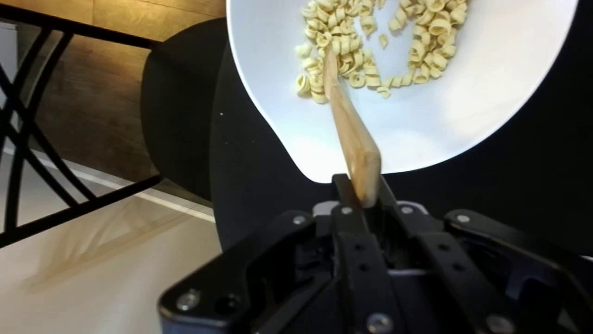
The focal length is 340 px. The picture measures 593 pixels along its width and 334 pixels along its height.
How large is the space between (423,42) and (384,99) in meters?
0.073

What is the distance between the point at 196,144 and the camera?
2.755 feet

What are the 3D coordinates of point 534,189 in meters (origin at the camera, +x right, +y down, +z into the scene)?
(0.293, 0.027, 0.422)

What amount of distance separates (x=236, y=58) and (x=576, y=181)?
42.0 cm

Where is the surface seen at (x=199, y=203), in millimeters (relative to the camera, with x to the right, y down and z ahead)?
(-414, 149, 1420)

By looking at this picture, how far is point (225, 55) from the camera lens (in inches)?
18.83

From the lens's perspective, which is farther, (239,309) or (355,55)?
(355,55)

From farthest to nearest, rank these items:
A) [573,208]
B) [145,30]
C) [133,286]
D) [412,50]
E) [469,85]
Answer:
[145,30] → [133,286] → [573,208] → [412,50] → [469,85]

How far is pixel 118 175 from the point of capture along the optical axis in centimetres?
151.0

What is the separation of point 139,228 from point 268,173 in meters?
0.834

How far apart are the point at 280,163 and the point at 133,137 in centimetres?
117.0

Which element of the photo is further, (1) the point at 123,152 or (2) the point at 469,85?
(1) the point at 123,152

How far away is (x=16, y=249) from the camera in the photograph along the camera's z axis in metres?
0.935

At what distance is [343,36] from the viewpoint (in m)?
0.393

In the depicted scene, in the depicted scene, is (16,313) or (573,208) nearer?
(573,208)

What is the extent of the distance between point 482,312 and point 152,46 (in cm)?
98.0

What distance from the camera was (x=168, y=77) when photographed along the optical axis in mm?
824

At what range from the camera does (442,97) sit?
0.361m

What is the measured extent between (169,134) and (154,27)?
68.9 centimetres

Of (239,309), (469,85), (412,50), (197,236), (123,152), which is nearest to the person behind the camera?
(239,309)

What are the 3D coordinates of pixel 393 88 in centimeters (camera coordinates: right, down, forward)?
(11.3, -9.4, 40.6)

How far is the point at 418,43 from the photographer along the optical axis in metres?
0.382

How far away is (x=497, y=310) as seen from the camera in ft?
0.242
